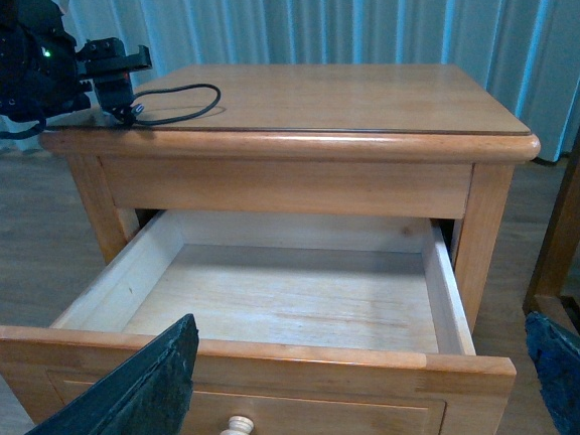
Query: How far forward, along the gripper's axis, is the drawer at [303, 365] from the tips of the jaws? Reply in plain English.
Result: The remaining forward travel before the fingers are even with the drawer at [303, 365] is 10.5 cm.
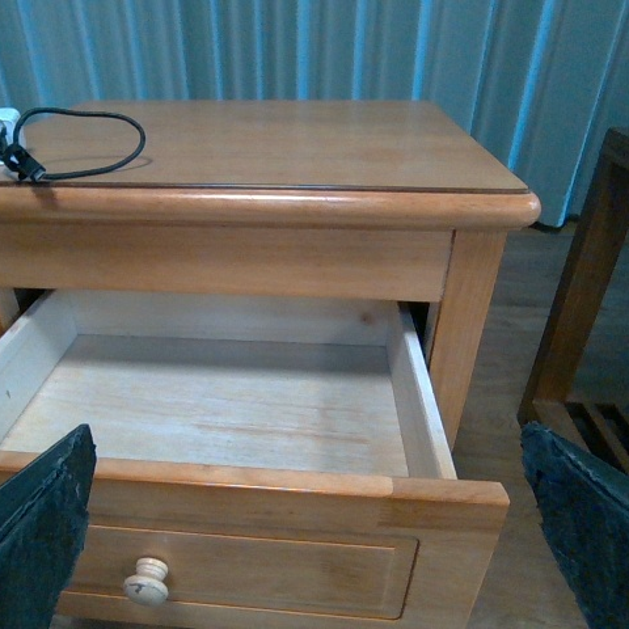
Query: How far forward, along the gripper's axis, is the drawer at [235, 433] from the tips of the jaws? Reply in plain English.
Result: The remaining forward travel before the fingers are even with the drawer at [235, 433] is 25.2 cm.
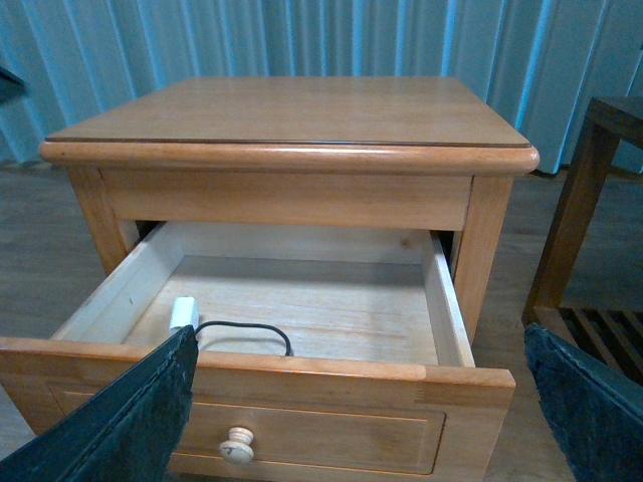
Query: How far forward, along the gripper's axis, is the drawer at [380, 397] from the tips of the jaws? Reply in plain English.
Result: The remaining forward travel before the fingers are even with the drawer at [380, 397] is 10.0 cm.
